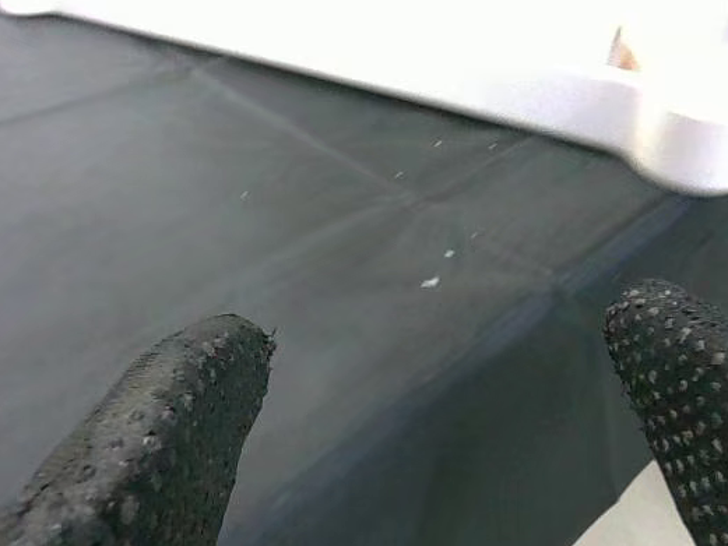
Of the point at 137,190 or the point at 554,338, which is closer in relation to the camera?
the point at 554,338

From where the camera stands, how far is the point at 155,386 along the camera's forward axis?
70mm

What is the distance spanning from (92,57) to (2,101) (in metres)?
0.062

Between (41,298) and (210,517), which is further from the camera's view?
(41,298)

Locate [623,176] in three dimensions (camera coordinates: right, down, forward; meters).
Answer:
(0.117, -0.043, 0.246)

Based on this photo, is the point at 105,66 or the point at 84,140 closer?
the point at 84,140

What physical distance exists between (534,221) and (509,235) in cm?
1.5

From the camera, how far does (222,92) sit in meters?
0.312

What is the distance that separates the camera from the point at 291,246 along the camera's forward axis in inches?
8.45

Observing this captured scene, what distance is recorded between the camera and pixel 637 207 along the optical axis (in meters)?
0.229

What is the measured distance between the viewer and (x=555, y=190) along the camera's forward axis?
0.238 metres

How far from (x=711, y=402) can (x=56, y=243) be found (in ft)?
0.729

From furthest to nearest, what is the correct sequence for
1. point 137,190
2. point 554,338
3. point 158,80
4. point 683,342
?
point 158,80 > point 137,190 > point 554,338 > point 683,342

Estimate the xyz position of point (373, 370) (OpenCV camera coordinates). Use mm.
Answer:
(3, 30, 170)

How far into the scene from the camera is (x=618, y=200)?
0.763 ft

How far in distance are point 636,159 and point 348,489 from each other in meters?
0.195

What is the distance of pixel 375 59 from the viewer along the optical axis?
0.294 m

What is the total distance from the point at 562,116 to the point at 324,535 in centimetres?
21.1

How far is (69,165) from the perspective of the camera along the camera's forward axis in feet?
0.859

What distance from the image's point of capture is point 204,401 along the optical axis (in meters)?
0.073

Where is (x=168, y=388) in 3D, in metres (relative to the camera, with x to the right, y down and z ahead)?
(-0.023, 0.014, 0.069)

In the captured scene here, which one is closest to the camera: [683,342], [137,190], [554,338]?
[683,342]

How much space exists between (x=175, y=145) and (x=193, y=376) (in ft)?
0.729
